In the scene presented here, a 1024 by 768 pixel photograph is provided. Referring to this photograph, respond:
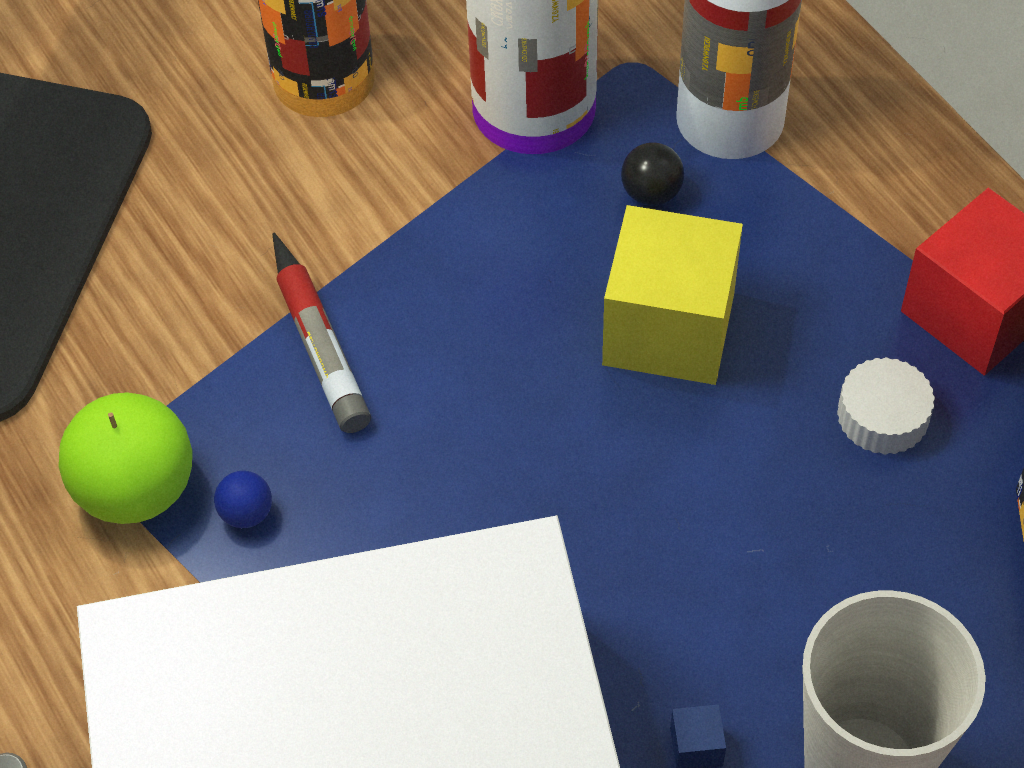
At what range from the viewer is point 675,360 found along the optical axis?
1.015 meters

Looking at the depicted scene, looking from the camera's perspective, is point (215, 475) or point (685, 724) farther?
point (215, 475)

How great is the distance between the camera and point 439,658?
849 millimetres

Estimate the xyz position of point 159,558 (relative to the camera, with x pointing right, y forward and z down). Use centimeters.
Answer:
(-17.1, 97.9, 8.5)

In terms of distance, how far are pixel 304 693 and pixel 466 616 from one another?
76 mm

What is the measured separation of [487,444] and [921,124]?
1.034 feet

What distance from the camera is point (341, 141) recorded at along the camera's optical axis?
1.120 m

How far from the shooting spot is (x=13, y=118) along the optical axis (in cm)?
112.1

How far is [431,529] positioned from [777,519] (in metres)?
0.169

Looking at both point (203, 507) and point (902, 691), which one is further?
point (203, 507)

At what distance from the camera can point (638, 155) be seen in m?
1.068

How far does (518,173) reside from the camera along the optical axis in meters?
1.104

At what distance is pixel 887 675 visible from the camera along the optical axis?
88.8 centimetres

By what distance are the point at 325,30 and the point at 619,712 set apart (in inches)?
15.66

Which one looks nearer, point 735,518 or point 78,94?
point 735,518

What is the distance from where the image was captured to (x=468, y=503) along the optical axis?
3.250 ft

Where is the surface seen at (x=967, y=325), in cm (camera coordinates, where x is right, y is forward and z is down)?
(22.8, 100.8, -2.9)
